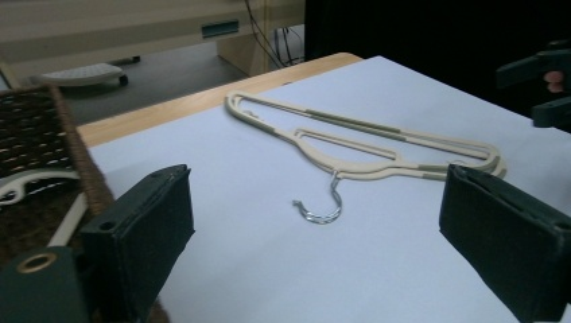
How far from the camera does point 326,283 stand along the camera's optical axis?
0.860 ft

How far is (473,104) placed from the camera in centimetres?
53.3

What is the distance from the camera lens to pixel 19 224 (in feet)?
0.925

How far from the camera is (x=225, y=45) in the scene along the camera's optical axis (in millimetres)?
2022

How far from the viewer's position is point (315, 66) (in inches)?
26.13

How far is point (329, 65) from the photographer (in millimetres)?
677

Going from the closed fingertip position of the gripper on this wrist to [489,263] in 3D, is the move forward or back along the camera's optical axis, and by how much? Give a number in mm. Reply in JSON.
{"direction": "back", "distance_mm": 39}

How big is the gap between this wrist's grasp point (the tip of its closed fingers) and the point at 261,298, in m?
0.177

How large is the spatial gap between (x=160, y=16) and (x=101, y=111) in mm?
597

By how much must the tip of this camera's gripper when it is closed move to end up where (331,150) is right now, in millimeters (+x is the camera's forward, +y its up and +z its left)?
(296, 23, -55)

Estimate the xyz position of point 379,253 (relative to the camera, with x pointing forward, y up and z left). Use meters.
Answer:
(0.288, -0.091, -0.092)

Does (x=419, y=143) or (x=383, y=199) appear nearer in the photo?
(x=383, y=199)

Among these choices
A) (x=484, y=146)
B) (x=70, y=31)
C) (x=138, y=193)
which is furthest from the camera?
(x=70, y=31)

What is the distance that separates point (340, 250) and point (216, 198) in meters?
0.146

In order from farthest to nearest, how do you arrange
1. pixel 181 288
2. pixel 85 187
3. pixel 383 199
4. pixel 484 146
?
pixel 484 146
pixel 383 199
pixel 181 288
pixel 85 187

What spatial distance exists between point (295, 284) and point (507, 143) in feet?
1.315

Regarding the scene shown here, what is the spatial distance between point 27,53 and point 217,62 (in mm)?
1108

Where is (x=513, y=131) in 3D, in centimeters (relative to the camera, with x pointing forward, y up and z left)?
(46.9, 4.9, -36.9)

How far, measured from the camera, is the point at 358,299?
0.829ft

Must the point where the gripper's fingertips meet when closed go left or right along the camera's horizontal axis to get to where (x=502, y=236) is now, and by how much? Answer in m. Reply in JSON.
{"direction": "right", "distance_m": 0.043}

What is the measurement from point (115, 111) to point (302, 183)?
1513mm

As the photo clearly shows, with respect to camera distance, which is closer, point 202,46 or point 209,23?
point 209,23

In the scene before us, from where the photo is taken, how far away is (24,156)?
286 millimetres

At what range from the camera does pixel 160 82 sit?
1.786m

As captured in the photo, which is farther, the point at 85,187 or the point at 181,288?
the point at 181,288

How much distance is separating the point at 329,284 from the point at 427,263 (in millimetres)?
102

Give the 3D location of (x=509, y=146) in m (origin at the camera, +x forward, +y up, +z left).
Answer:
(0.439, 0.023, -0.339)
